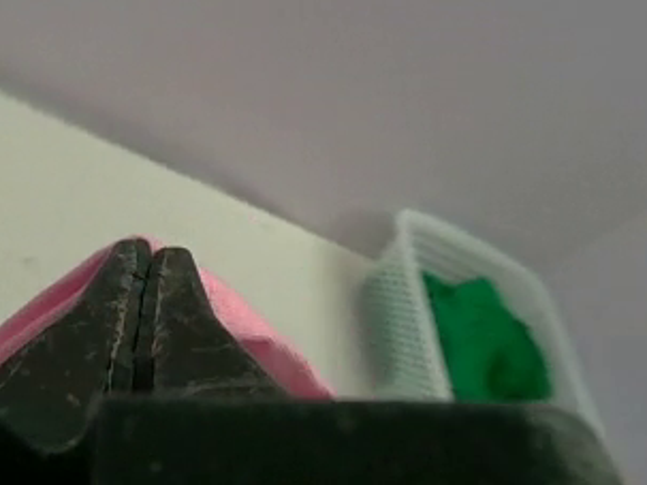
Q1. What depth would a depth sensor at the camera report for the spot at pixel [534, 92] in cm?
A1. 84.0 cm

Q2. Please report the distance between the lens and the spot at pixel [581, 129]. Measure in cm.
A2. 89.2 cm

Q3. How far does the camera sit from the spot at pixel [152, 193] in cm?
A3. 79.5 cm

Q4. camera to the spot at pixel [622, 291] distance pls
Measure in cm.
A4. 101.0 cm

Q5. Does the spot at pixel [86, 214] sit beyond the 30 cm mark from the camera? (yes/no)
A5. yes

